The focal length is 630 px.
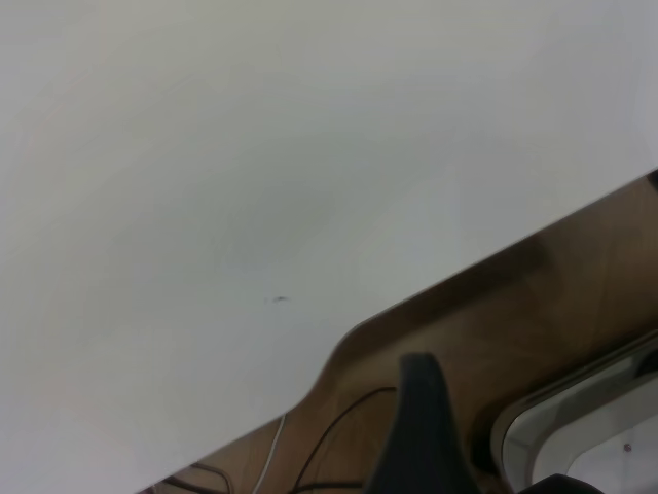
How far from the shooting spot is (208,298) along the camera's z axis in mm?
381

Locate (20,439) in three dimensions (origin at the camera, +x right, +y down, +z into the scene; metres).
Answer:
(-0.185, 0.109, 0.373)

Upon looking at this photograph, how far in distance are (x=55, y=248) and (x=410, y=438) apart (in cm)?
35.4

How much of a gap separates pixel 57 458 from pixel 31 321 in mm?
83

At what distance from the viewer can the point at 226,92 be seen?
0.408m

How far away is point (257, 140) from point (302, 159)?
3.2 cm

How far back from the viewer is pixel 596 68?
396 mm

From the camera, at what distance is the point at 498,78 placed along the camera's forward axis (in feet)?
1.309

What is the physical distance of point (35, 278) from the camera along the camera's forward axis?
39.2 cm

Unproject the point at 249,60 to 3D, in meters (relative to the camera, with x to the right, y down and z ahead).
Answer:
(-0.056, -0.126, 0.412)

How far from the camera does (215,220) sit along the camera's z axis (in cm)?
39.0

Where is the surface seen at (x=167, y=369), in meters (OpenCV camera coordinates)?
(-0.099, 0.069, 0.375)

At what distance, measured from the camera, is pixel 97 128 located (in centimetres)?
40.8

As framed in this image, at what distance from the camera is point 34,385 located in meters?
0.379

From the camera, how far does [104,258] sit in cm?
39.1

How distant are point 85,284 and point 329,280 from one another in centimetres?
15.0

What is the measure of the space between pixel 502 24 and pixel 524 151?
0.286 feet
